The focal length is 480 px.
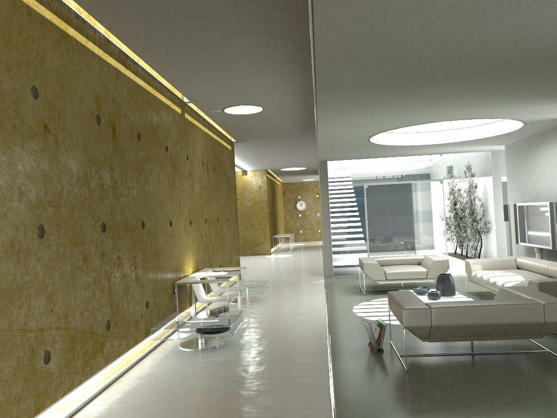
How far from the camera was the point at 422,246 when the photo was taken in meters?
11.0

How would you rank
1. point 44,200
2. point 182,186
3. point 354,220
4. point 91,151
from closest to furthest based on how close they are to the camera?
point 44,200 < point 91,151 < point 182,186 < point 354,220

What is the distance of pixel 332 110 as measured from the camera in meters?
5.77

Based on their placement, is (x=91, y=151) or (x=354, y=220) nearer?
(x=91, y=151)

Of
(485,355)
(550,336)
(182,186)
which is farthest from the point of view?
(182,186)

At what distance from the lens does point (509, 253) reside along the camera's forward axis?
9.55m

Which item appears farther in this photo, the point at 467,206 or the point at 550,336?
the point at 467,206

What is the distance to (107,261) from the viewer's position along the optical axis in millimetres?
4498

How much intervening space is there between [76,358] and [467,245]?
1086 centimetres

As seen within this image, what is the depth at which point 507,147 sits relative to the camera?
10.00 m

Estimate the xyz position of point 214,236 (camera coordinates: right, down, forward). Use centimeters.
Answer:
(-120, 52, 905)

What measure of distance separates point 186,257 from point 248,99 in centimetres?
259

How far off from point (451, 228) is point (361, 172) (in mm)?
3942

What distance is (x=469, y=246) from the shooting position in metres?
12.3

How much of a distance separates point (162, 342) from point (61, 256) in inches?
101

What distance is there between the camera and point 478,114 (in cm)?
650

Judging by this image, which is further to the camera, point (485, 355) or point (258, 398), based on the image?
point (485, 355)

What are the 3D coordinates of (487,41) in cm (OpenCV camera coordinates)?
(157, -126, 364)

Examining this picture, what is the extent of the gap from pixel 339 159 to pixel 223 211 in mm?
3073

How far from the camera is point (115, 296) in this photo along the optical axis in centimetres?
462

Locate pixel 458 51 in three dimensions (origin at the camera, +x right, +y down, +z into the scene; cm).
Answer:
(143, -125, 384)

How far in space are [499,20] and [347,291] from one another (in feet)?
21.0

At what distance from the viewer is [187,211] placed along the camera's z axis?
729 cm
